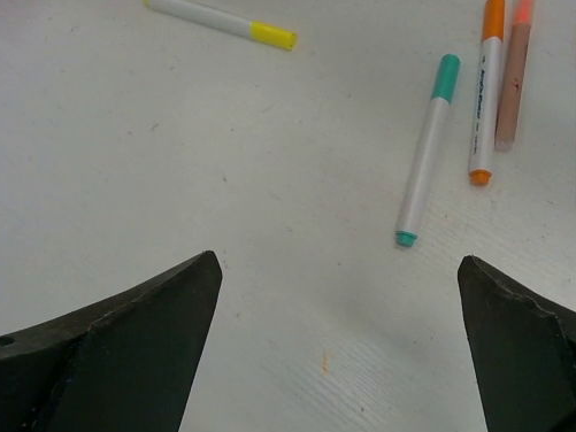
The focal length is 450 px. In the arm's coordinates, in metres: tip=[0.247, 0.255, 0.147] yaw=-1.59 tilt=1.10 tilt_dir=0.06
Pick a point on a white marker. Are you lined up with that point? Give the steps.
White marker: at (427, 153)
Where the gripper would land if it went straight down: (380, 288)
Error right in the image ~ 0.031 m
Error up in the image ~ 0.081 m
Image right, in the arm's axes = (cos(yaw), sin(yaw)) = (cos(-1.59), sin(-1.59)) = (-0.019, -1.000)
Image up, in the arm's axes = (-sin(yaw), cos(yaw)) = (1.000, -0.019)
Move = error right * image right + error up * image up = 0.031 * (-0.019, -1.000) + 0.081 * (1.000, -0.019) = (0.080, -0.033) m
Goal = tip + move = (0.247, 0.255) + (0.080, -0.033) = (0.327, 0.222) m
Distance to move = sqrt(0.080**2 + (-0.033)**2) = 0.087 m
Lined up (within 0.02 m)? 0.087 >= 0.02, so no
